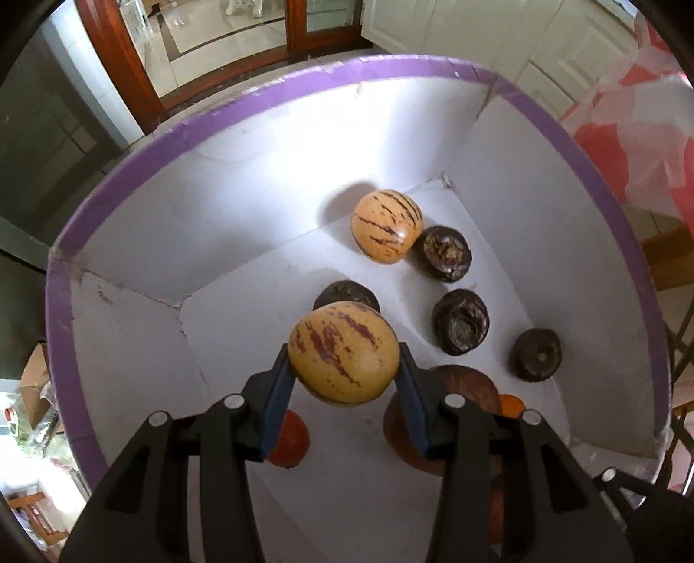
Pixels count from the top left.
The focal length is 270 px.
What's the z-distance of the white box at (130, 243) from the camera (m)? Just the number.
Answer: 0.094
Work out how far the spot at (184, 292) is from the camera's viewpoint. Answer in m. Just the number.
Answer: 0.162
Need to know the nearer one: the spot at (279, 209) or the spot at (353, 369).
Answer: spot at (353, 369)
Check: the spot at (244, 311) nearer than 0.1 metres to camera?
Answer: no
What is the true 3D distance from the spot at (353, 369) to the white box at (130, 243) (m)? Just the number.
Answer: 0.116
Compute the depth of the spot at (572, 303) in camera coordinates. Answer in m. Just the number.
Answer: 0.137
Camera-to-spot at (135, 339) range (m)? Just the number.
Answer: 0.105
